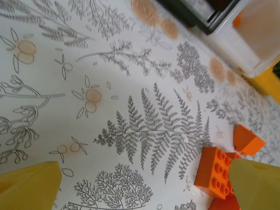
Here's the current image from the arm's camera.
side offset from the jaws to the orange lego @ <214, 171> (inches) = right 3.1
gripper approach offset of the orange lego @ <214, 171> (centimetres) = 6.6
